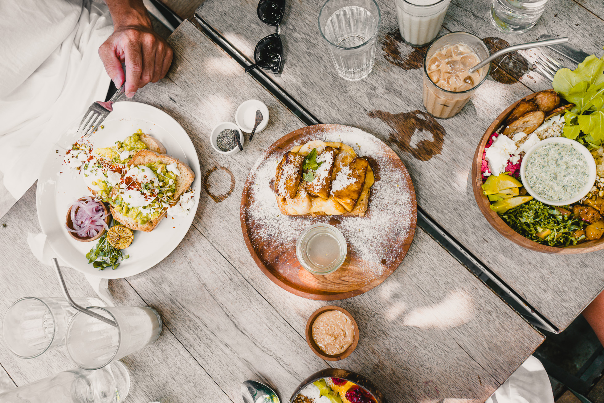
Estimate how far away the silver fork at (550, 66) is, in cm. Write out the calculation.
Opposite edges: (537, 56), (557, 71)
True span ≈ 3.9 cm
Span in pixels = √((557 − 537)² + (71 − 56)²) = 25 px
Focal length ≈ 590 px
Distance = focal length × true span / span in pixels = 590 × 3.9 / 25 = 92.0 cm
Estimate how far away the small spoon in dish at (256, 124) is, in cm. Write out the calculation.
Opposite edges: (259, 109), (251, 141)
True span ≈ 5.3 cm
Span in pixels = √((259 − 251)² + (141 − 109)²) = 33 px
Distance = focal length × true span / span in pixels = 590 × 5.3 / 33 = 94.8 cm
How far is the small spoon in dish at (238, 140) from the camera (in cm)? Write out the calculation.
Opposite edges: (234, 129), (240, 150)
True span ≈ 3.6 cm
Span in pixels = √((240 − 234)² + (150 − 129)²) = 22 px
Distance = focal length × true span / span in pixels = 590 × 3.6 / 22 = 96.5 cm
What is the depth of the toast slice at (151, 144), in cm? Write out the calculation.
Opposite edges: (142, 133), (166, 153)
True span ≈ 5.3 cm
Span in pixels = √((166 − 142)² + (153 − 133)²) = 31 px
Distance = focal length × true span / span in pixels = 590 × 5.3 / 31 = 100.9 cm
